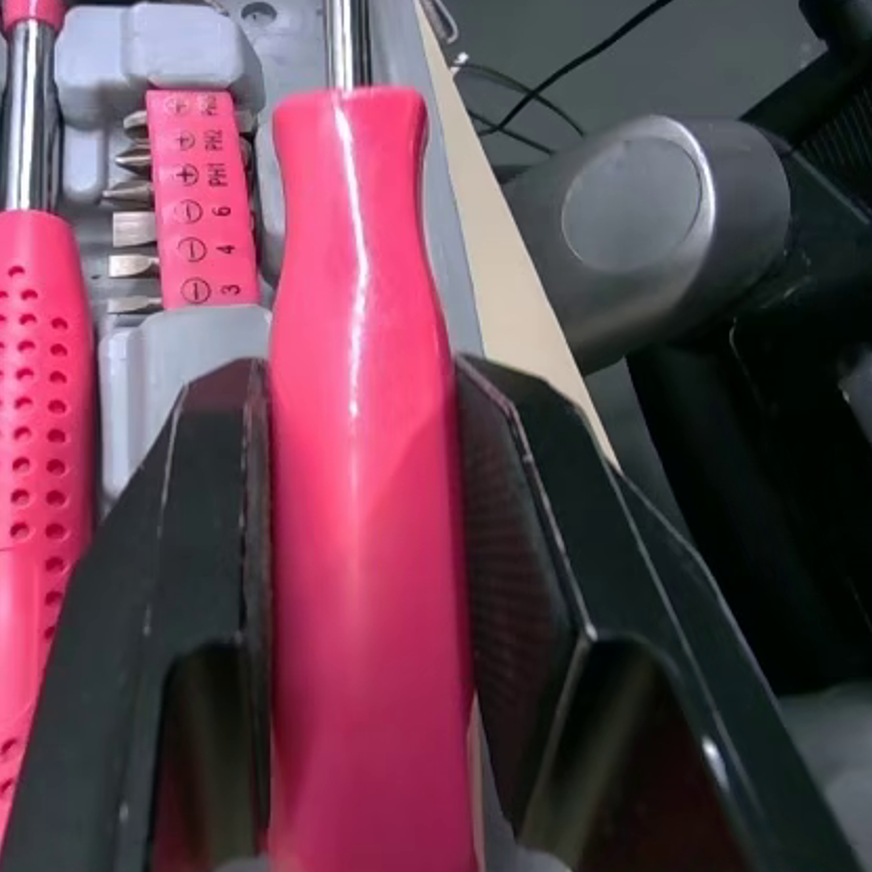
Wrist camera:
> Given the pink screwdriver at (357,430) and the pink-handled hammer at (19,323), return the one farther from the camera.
The pink-handled hammer is the more distant one.
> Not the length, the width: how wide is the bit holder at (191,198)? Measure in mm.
Probably around 14 millimetres.
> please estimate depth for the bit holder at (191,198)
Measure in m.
Its depth is about 0.12 metres.
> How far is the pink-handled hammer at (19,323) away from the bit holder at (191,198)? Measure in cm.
That's roughly 3 centimetres.
